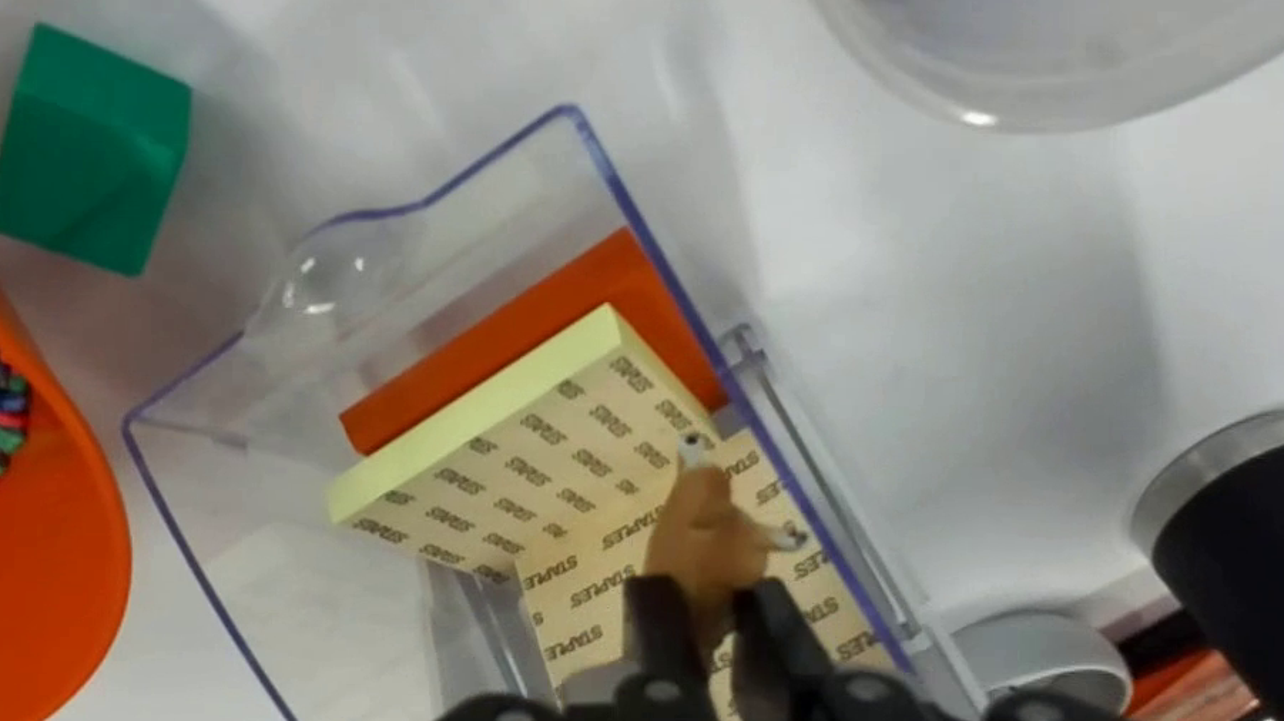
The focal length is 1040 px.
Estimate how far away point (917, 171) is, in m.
0.254
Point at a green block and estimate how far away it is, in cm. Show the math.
Pixel: (94, 136)
Edge pixels: (55, 249), (121, 57)
Apparent size = √((121 - 55)² + (249 - 57)²) = 203 px
Actual size ≈ 3.9 cm
Distance = focal length × actual size / apparent size = 1040 × 3.9 / 203 = 20.0 cm
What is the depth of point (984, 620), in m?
0.402
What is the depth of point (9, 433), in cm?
24.3
